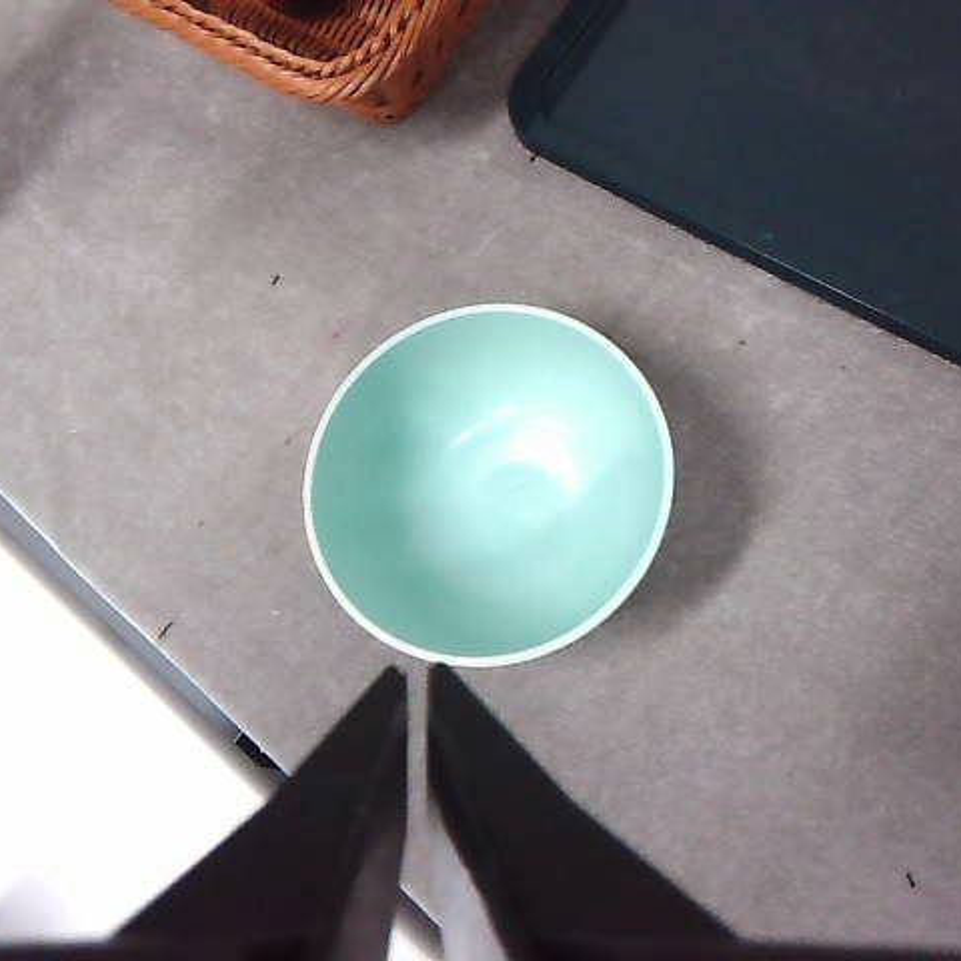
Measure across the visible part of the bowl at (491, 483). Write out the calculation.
Physical size ≈ 11.3 cm
Edge pixels: (305, 485), (671, 485)
Apparent size = 671 − 305 = 366 px
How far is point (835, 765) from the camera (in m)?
0.282
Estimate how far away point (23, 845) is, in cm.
36.1
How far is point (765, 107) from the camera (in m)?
0.346
